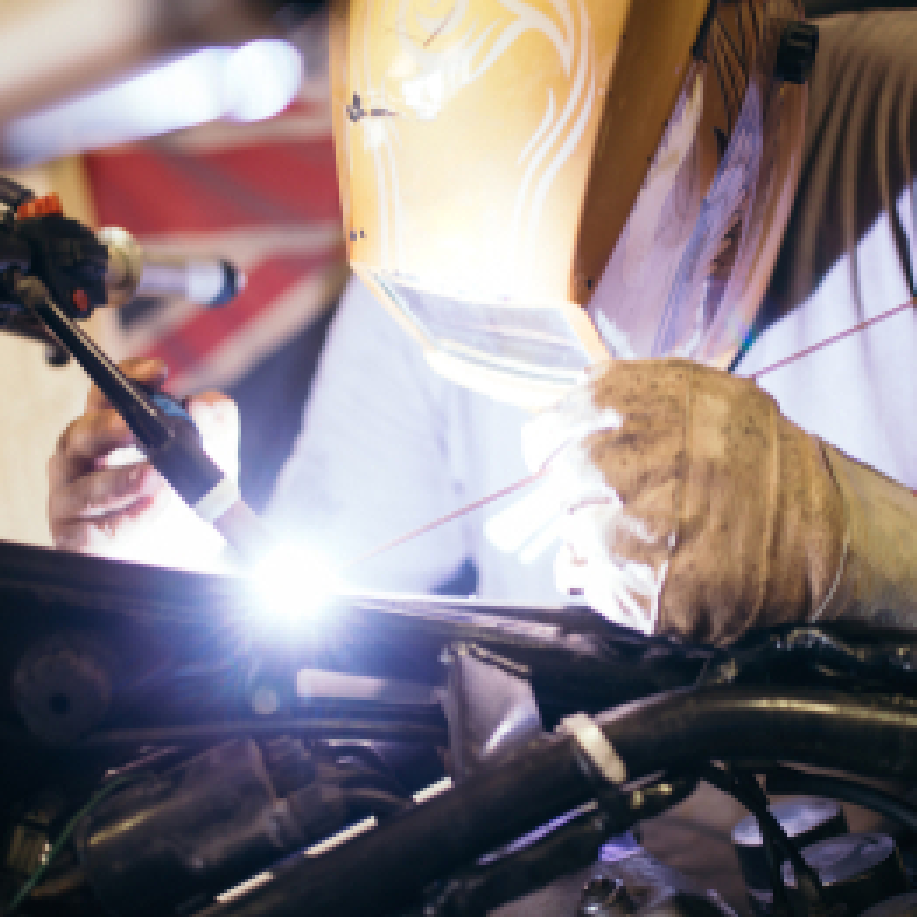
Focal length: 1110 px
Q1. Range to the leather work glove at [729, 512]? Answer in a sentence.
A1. I'd estimate 0.553 m.

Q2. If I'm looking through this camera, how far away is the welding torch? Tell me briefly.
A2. About 0.533 m from the camera.

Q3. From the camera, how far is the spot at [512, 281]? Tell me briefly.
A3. About 0.646 m from the camera.

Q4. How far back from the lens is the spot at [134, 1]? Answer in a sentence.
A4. It's 0.260 m away.

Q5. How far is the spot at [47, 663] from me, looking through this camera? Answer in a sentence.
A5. I'd say 0.487 m.

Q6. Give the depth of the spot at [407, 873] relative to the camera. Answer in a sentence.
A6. The depth is 0.440 m.

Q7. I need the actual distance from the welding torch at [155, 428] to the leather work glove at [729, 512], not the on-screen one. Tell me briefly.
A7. Around 0.283 m.

